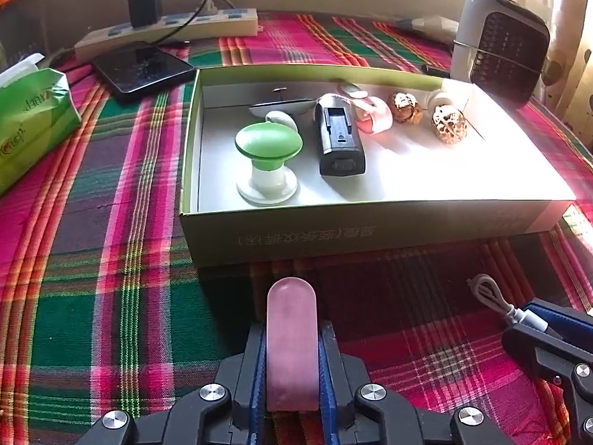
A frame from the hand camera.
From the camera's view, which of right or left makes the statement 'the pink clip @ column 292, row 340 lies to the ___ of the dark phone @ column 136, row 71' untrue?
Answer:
left
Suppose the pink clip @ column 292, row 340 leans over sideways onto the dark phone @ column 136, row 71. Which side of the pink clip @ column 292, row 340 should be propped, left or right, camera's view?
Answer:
left
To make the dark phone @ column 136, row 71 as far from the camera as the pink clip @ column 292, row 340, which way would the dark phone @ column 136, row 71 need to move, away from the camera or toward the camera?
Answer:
toward the camera
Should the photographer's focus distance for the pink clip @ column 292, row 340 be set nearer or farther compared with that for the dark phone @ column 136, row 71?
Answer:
nearer
